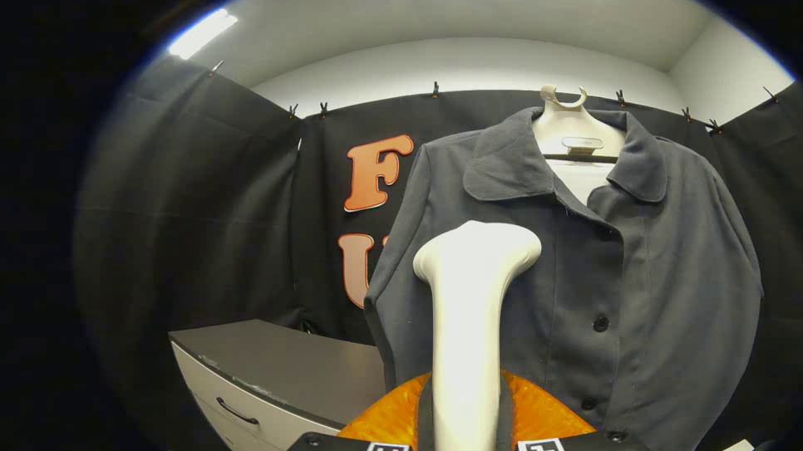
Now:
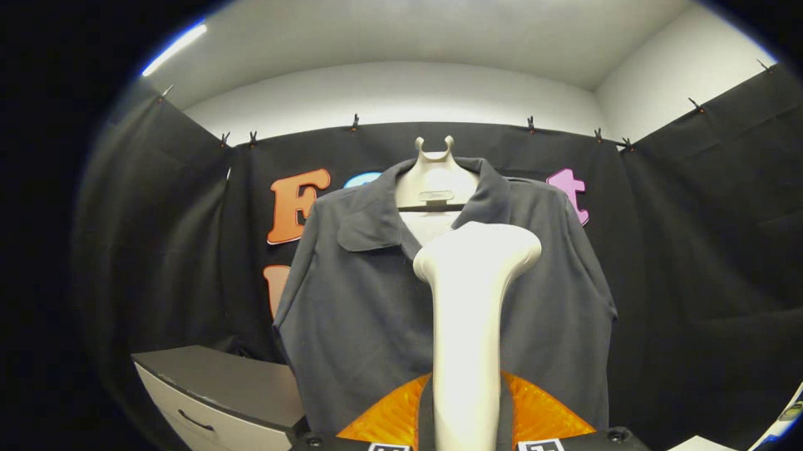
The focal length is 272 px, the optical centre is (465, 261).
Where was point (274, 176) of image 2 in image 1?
[351, 143]
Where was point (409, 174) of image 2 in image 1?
[540, 120]
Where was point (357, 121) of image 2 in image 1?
[438, 89]
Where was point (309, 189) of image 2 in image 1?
[391, 155]
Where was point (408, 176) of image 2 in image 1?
[540, 122]
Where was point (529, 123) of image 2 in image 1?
[618, 97]
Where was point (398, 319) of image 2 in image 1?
[546, 289]
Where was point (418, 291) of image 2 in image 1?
[573, 254]
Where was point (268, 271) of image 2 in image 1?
[343, 240]
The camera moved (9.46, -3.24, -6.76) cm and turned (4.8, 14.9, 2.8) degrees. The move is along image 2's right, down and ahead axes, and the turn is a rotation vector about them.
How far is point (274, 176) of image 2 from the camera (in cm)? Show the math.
Same point in image 1: (351, 143)
Lens distortion: too large to triangulate
Estimated depth ~ 95.1 cm
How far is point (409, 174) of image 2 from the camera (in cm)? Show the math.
Same point in image 1: (540, 120)
Lens distortion: too large to triangulate
Estimated depth ~ 40.4 cm
